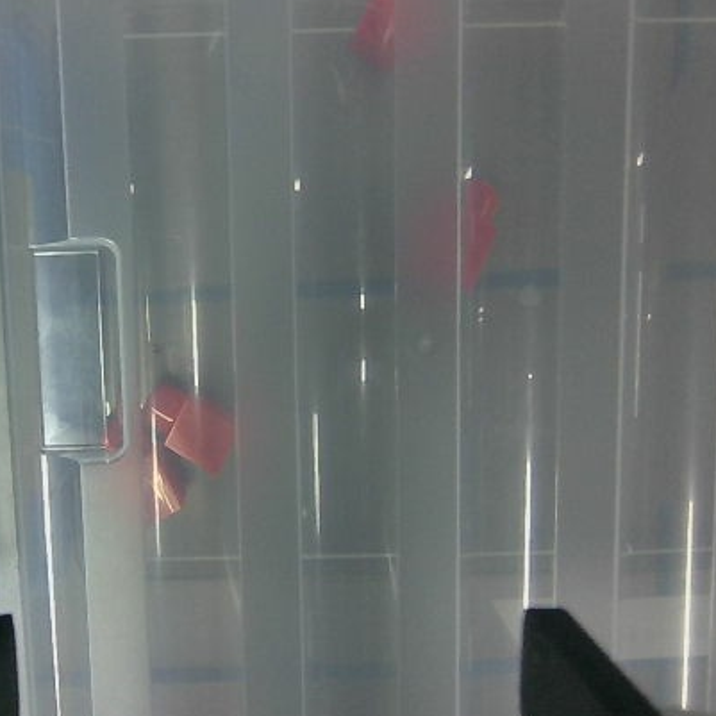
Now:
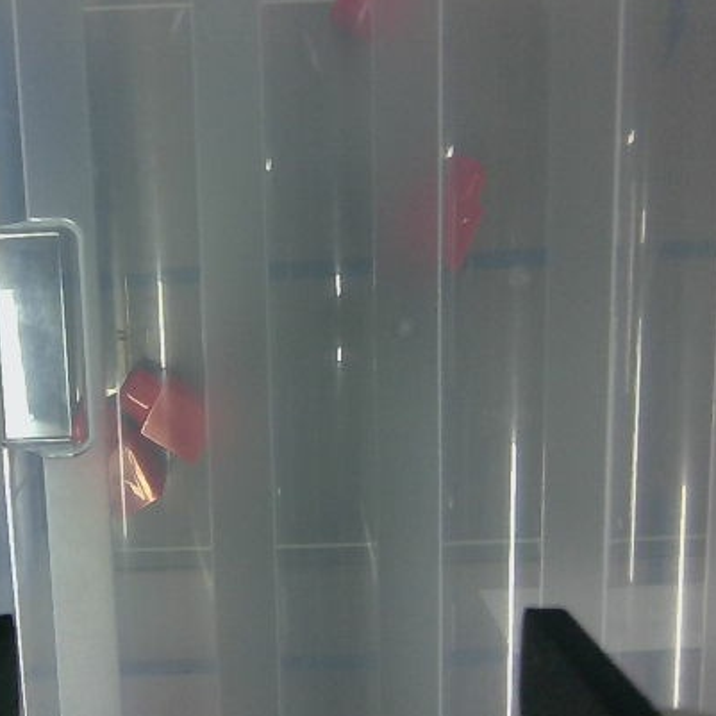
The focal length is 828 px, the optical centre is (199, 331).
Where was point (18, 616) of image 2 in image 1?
[53, 620]
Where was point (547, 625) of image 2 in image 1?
on the gripper
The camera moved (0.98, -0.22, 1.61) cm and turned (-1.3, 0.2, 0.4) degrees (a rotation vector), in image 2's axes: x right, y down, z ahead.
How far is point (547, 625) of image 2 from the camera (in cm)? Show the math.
Match in image 1: it moves with the camera, so can't triangulate
Depth ≈ 13.6 cm
